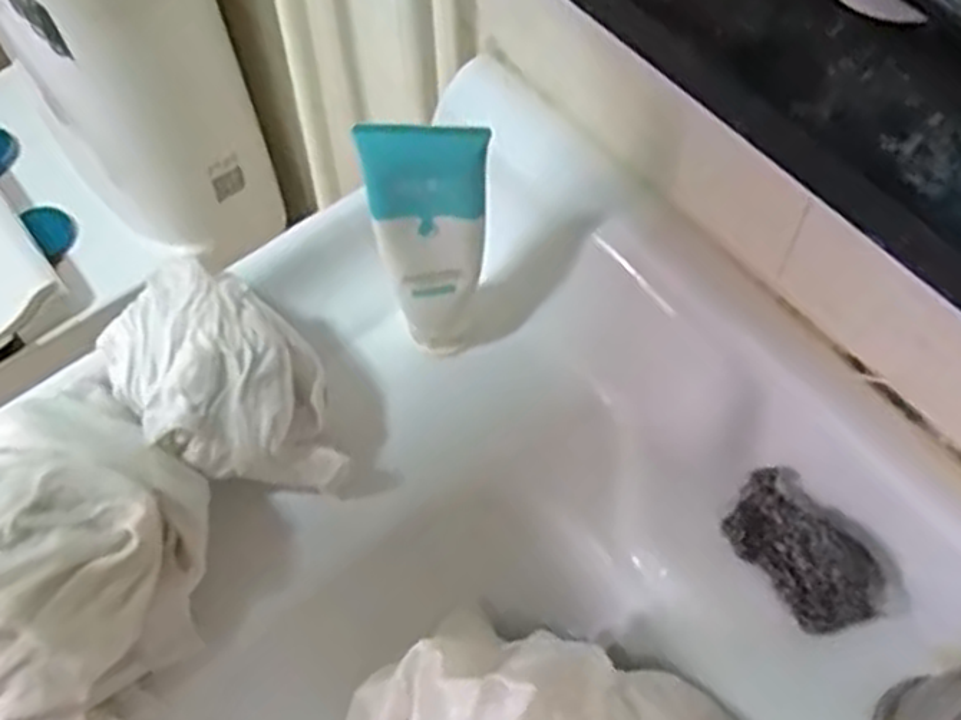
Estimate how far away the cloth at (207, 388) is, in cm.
50.4
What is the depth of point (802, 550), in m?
0.48
